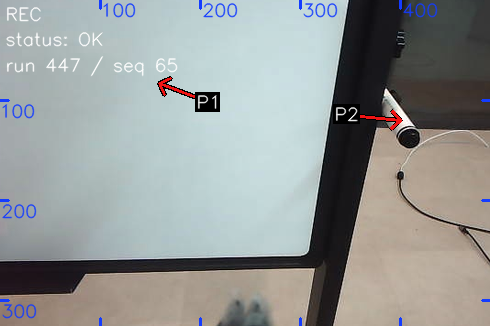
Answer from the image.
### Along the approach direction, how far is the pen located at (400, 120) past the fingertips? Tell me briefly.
About 8.5 in.

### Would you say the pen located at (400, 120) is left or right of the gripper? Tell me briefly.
Easy: right.

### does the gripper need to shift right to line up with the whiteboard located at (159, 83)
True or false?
False.

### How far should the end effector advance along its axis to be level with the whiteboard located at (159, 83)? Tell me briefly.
Close to 9.0 in.

